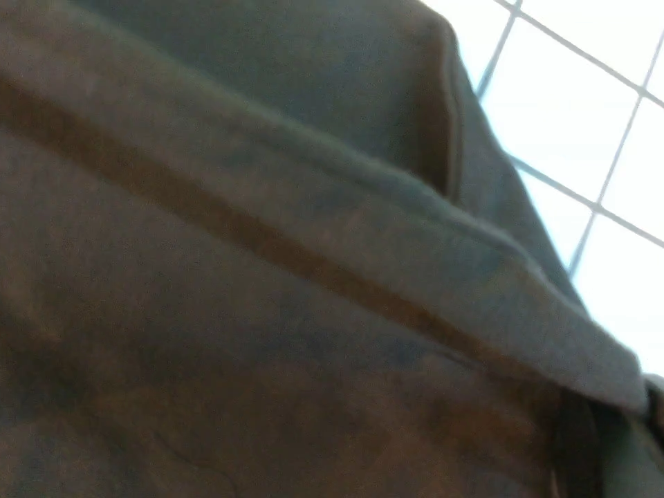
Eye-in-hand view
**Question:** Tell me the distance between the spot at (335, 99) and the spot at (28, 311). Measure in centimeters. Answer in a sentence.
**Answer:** The estimated distance from the spot at (28, 311) to the spot at (335, 99) is 9.0 cm.

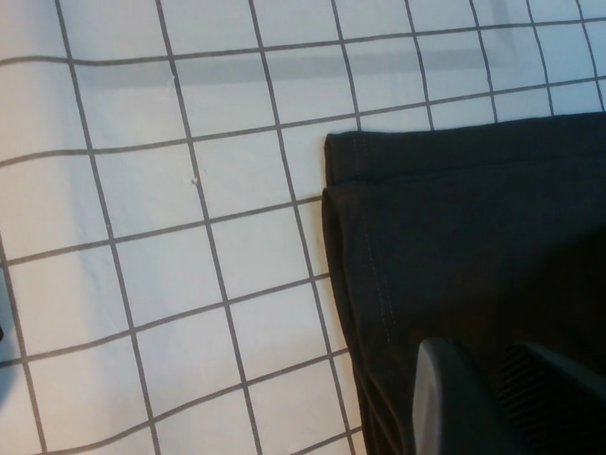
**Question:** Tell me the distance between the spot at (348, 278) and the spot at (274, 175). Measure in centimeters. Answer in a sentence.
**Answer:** The estimated distance from the spot at (274, 175) to the spot at (348, 278) is 6.3 cm.

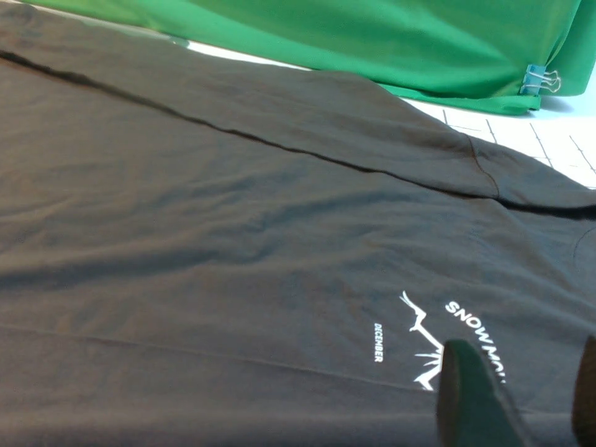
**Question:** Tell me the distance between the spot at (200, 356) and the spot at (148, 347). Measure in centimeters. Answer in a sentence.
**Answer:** The estimated distance from the spot at (148, 347) to the spot at (200, 356) is 2.7 cm.

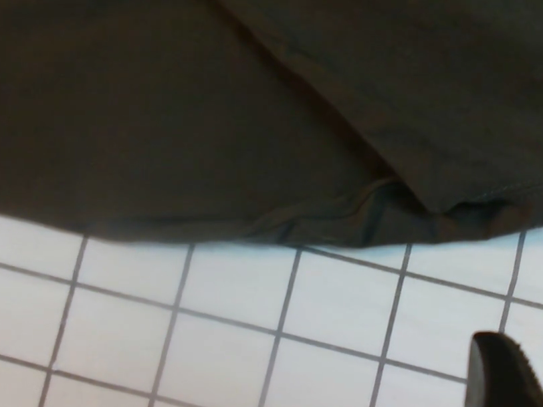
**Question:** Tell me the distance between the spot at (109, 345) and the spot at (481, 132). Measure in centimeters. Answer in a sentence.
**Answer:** The estimated distance from the spot at (481, 132) to the spot at (109, 345) is 19.7 cm.

